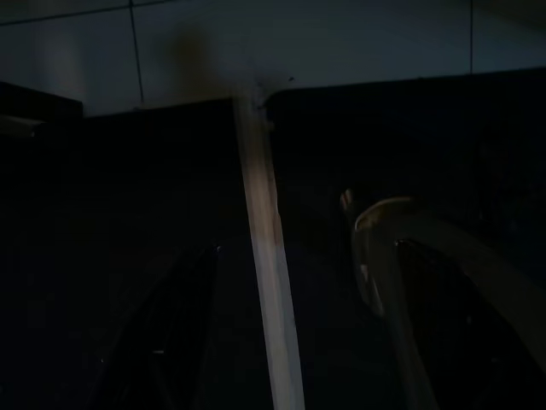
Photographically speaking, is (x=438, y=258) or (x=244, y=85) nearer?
(x=438, y=258)

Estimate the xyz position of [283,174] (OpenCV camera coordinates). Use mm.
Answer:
(11, -52, 613)

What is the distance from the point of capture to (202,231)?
63.7 cm

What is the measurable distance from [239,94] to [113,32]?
252 mm

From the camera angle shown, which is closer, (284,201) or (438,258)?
(438,258)

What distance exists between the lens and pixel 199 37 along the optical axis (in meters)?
0.597

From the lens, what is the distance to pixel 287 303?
65.0 centimetres

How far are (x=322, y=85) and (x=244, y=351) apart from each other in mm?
511

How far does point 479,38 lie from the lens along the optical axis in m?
0.564

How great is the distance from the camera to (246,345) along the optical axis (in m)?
0.667

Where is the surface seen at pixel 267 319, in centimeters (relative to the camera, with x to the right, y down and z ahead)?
(-1.9, 21.9, 65.7)

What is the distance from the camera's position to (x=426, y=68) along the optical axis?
57.5cm

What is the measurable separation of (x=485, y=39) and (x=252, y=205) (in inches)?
18.61

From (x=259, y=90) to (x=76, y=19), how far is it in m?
0.356

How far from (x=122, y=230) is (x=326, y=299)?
40.0 cm

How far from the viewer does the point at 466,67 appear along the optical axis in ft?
1.870

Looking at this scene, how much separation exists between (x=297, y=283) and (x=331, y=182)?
195mm

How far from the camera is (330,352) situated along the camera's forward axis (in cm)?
66.2

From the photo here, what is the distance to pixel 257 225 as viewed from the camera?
63.0 cm

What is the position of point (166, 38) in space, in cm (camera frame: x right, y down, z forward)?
(-19.3, -28.8, 60.3)
